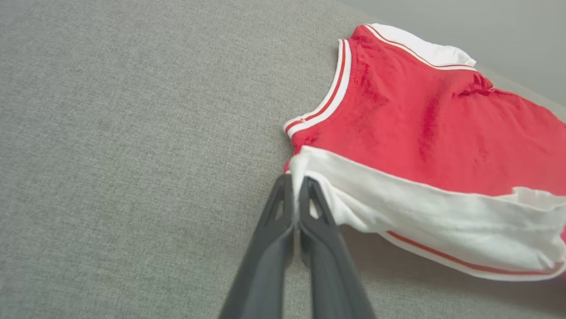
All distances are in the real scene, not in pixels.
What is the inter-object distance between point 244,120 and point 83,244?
0.134 m

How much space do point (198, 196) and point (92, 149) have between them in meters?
0.074

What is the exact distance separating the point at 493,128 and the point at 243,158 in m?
0.311

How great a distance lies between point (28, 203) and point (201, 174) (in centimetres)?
9.8

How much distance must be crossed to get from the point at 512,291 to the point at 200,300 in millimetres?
252

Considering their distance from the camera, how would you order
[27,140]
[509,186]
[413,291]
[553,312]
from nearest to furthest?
[27,140]
[413,291]
[553,312]
[509,186]

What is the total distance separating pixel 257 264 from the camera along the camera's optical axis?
6.7 cm

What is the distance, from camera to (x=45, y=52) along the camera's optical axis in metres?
0.209

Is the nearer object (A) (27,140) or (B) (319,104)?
(A) (27,140)

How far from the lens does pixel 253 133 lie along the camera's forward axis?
0.735ft

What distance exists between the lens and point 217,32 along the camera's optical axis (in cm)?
27.4

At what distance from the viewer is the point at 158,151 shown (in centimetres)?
19.4

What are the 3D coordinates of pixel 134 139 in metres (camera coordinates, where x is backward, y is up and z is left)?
(-0.194, 0.014, 0.101)

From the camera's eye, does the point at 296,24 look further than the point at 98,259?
Yes

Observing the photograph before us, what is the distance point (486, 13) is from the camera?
23.46 inches

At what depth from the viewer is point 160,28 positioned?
0.839 feet

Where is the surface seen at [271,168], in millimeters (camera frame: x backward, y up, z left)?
(-214, -7, 9)

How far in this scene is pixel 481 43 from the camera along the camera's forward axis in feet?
2.134

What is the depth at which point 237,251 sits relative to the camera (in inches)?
7.13

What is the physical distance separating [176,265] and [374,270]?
5.34 inches

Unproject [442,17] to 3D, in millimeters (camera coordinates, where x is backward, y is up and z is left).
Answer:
(-622, 318, -355)

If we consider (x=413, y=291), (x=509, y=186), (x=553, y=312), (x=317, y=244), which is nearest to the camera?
(x=317, y=244)

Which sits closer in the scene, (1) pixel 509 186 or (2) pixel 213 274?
(2) pixel 213 274
